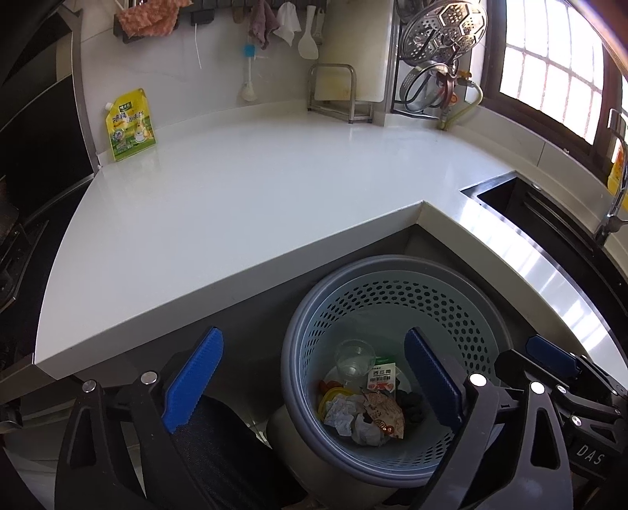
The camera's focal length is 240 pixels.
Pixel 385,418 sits 31.5 cm from the camera.
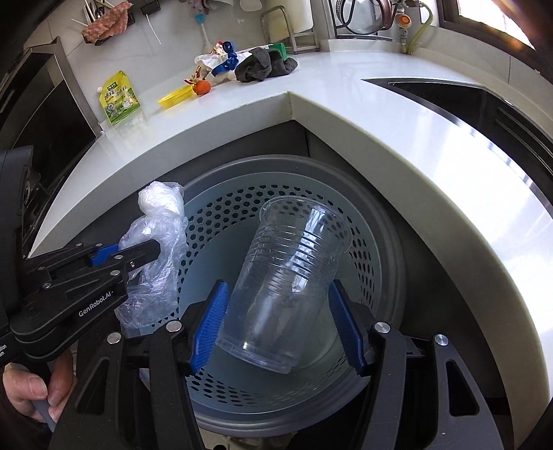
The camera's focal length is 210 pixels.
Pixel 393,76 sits 20.0 cm from the camera.
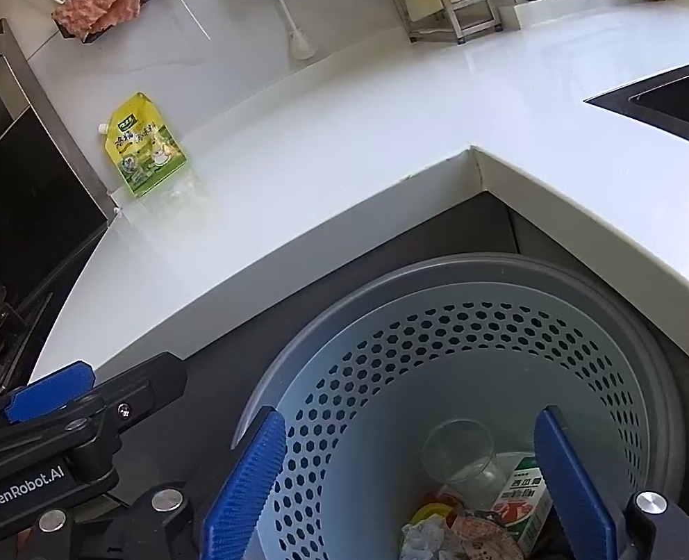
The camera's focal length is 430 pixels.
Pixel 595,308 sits 20.8 cm from the camera.
